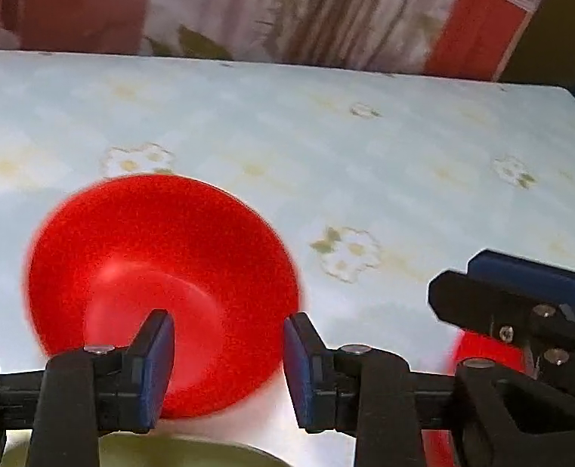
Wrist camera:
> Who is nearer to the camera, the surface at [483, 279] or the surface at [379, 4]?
surface at [483, 279]
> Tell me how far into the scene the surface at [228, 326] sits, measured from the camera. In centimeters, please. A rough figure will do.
28
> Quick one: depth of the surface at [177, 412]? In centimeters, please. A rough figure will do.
22
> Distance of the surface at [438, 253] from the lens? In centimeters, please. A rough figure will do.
37
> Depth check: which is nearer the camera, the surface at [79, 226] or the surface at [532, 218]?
surface at [79, 226]
